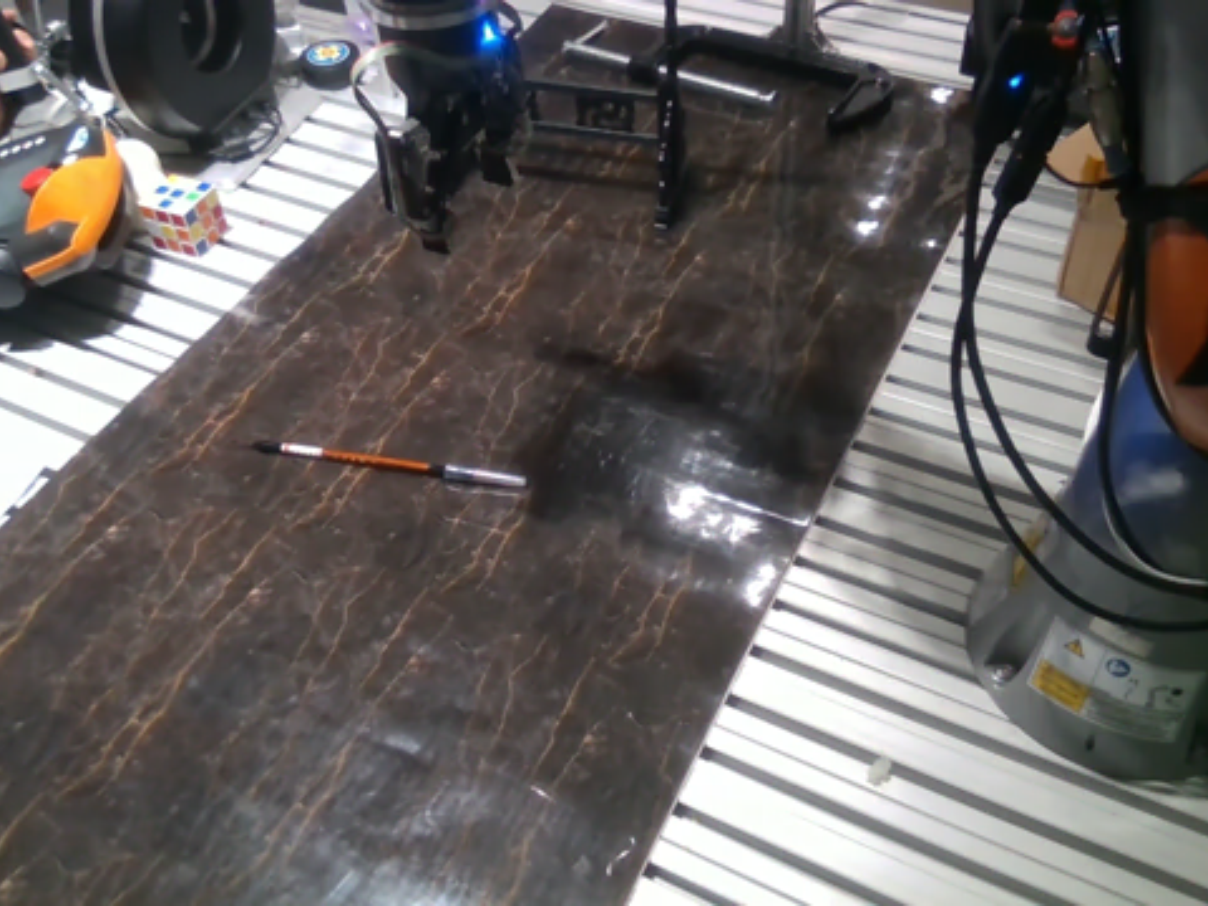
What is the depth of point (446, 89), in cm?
72.0
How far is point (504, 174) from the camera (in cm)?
85.2
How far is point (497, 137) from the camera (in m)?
0.831
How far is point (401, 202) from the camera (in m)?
0.751
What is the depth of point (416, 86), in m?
0.721
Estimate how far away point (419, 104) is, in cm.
73.0
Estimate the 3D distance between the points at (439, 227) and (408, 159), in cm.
6.9
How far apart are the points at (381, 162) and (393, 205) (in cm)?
3.0
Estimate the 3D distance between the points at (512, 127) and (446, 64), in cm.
11.9
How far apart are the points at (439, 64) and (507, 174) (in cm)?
15.1
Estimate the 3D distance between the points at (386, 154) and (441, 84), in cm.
5.6
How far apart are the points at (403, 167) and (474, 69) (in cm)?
7.5
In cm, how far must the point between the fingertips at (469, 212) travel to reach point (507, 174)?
4.5
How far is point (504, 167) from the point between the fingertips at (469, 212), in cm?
4.6
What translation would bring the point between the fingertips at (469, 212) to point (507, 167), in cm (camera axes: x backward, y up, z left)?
-1.3, 3.6, -2.6
